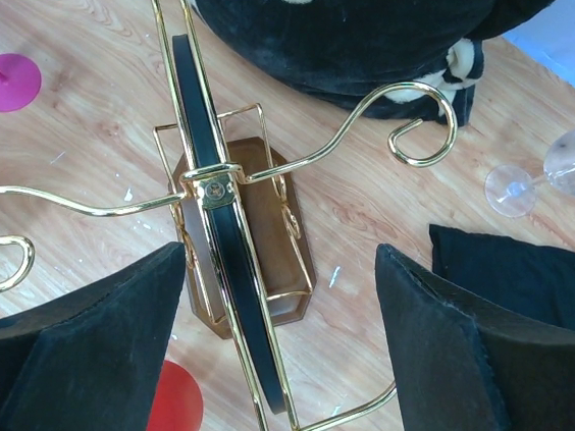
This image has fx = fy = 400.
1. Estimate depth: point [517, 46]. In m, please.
Its depth is about 0.531 metres.
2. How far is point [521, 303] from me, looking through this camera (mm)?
Close to 434 millimetres.
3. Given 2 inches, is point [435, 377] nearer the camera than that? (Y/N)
N
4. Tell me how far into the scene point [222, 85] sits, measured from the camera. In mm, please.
It's about 488 millimetres away.
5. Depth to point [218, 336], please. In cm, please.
Somewhere near 43.6 centimetres.
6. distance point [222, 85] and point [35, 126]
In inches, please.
Just about 8.8 inches.
